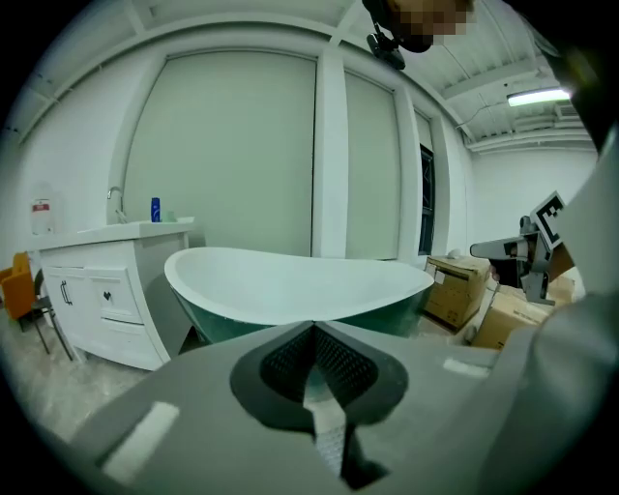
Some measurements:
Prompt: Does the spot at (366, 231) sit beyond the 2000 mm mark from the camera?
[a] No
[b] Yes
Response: a

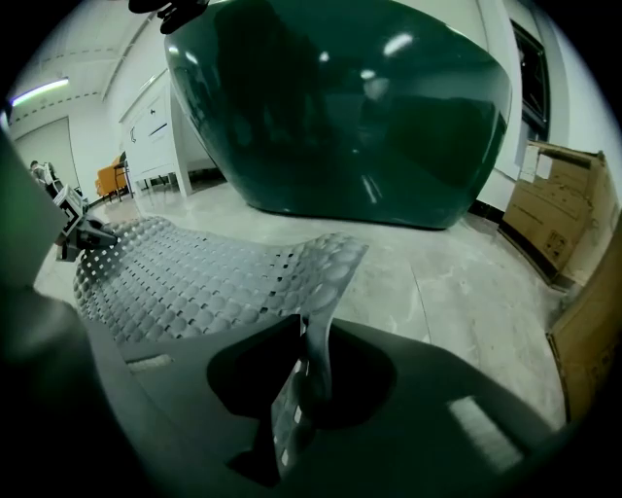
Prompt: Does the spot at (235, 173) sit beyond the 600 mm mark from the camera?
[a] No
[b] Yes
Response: a

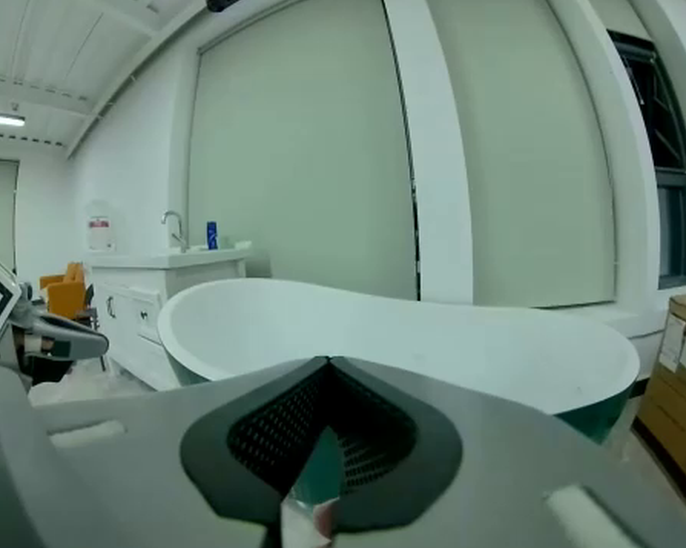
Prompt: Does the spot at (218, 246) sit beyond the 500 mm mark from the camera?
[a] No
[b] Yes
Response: b

